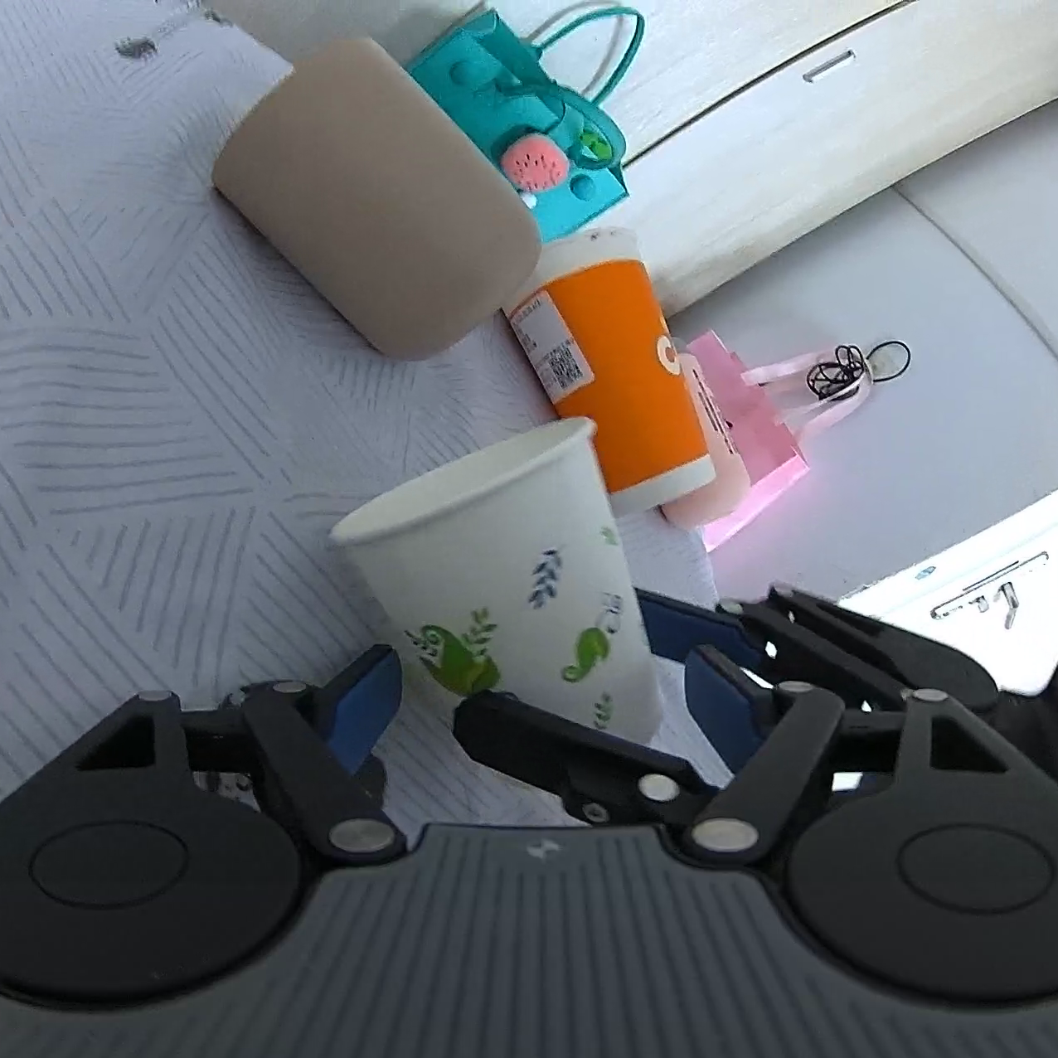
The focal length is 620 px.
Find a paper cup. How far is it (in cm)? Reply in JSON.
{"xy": [589, 323], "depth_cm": 27.5}
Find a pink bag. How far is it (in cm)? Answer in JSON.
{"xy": [769, 435], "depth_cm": 83.1}
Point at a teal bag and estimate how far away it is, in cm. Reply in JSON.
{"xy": [552, 140], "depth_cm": 58.8}
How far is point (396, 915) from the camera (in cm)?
4.7
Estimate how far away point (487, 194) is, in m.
0.18
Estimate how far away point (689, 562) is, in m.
0.38
